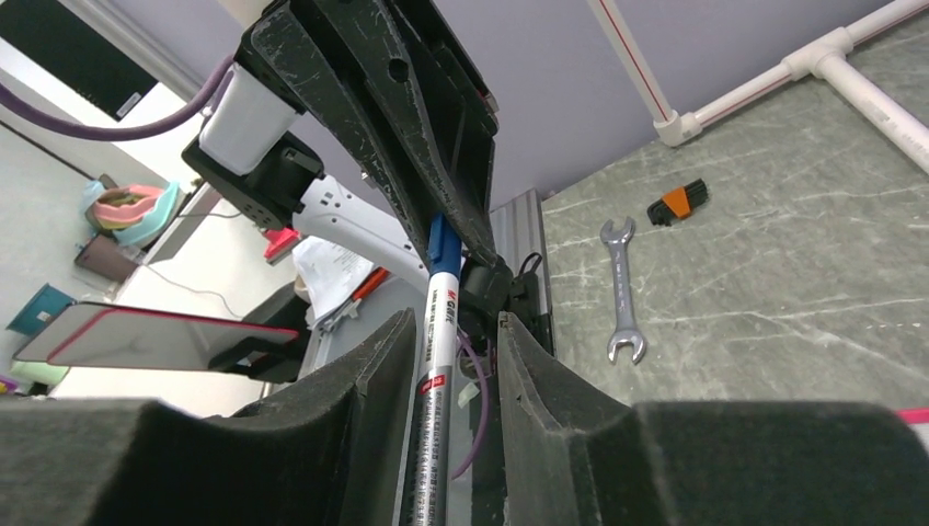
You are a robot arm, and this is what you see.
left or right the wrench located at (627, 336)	Right.
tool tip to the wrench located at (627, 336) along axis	0.200 m.
